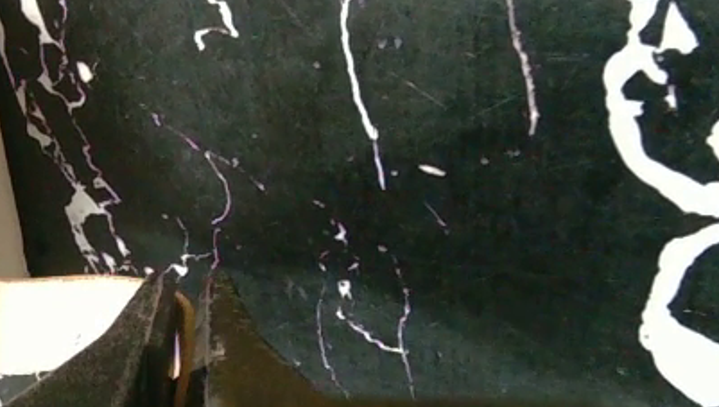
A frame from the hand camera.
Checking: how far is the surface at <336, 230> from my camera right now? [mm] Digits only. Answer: 155
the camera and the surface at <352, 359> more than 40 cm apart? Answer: No.
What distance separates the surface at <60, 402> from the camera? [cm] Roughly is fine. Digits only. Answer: 8
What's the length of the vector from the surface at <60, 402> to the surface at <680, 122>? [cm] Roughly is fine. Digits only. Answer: 9
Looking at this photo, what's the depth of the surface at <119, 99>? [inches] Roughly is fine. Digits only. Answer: 6
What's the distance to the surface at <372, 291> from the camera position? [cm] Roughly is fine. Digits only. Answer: 16
